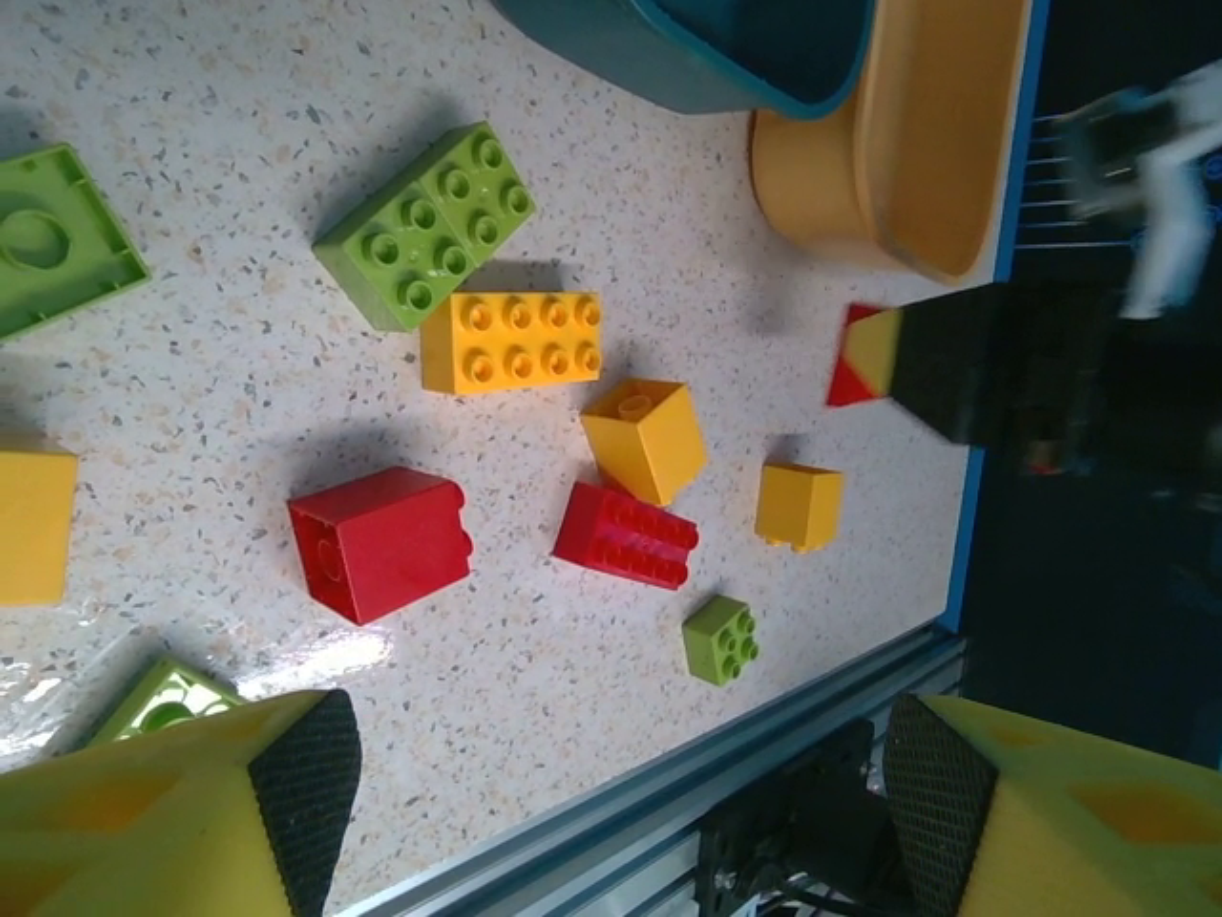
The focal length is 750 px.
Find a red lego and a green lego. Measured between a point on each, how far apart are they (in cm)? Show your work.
Red lego: pixel (384, 543), depth ≈ 20.8 cm
Green lego: pixel (401, 253), depth ≈ 20.7 cm
Offset in the image plane ≈ 8.1 cm
Depth offset = 20.8 − 20.7 = 0.1 cm
Total distance = √(offset in the image plane² + depth offset²) = √(8.1² + 0.1²) = 8.1 cm
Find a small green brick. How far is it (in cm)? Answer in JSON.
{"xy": [172, 696], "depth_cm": 19.1}
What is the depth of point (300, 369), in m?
0.215
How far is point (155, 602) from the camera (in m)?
0.196
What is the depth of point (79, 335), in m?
0.175
